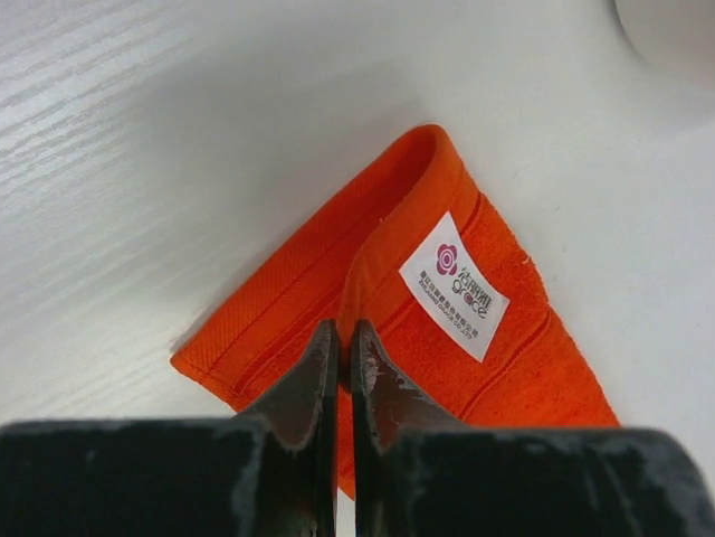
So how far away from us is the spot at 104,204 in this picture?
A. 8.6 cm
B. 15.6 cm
B.
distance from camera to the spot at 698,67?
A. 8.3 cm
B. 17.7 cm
B.
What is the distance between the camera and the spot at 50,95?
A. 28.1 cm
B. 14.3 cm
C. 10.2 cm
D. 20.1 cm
B.
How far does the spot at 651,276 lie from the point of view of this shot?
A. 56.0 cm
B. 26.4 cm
B.
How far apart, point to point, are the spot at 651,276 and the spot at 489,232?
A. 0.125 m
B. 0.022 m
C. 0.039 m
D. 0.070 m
A.
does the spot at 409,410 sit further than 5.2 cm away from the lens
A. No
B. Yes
B.
